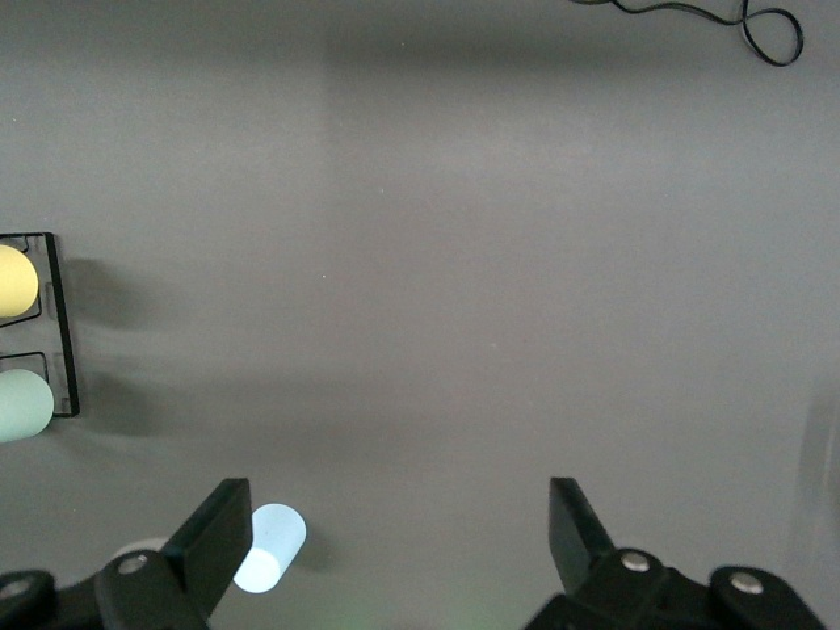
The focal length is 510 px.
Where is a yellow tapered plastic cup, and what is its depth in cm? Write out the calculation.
Location: (19, 276)
Opposite edges: (19, 251), (19, 314)
Size in the image = 314 - 251 = 63 px
Actual size: about 6.8 cm
Distance = focal length * actual size / size in the image = 510 * 6.8 / 63 = 55.0 cm
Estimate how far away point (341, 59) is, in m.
0.553
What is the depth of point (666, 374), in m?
0.617
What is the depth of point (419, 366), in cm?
61.7
